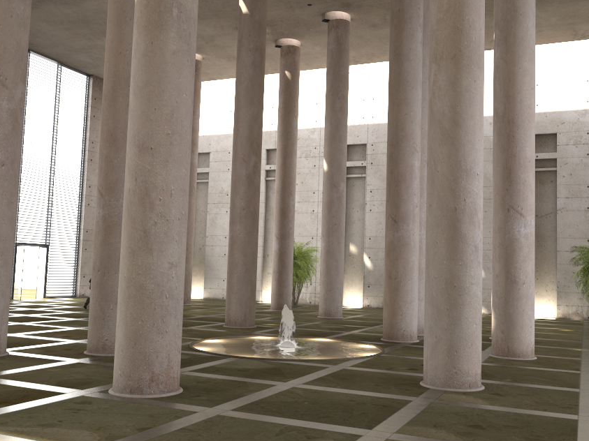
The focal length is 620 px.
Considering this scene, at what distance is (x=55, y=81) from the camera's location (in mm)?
28051

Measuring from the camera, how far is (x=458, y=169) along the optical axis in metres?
8.51

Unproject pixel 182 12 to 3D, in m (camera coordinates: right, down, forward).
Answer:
(-1.40, -2.61, 7.84)

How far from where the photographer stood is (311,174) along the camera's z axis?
2889 centimetres

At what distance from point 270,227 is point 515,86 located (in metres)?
18.8

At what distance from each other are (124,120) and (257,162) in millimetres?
6116

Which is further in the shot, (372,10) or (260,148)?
(372,10)

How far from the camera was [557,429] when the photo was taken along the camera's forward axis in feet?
20.6

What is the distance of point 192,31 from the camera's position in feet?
26.2

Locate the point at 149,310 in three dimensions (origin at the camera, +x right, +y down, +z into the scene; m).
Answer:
(-1.72, 1.07, 7.44)

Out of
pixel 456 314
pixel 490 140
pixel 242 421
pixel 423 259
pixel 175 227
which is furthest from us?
pixel 490 140

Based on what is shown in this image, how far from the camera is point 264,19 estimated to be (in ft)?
56.3

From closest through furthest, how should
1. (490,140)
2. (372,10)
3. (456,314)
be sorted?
(456,314), (372,10), (490,140)

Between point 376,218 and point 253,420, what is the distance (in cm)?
2147

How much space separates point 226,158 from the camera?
102 feet

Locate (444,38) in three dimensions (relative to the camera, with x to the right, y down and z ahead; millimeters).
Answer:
(2130, -2592, 8754)

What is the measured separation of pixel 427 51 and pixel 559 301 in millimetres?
12736

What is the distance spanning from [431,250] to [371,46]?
17460 millimetres

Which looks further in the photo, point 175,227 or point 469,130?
point 469,130

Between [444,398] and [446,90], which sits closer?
[444,398]

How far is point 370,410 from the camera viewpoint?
22.8 feet

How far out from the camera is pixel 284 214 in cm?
2359

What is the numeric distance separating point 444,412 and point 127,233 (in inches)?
168
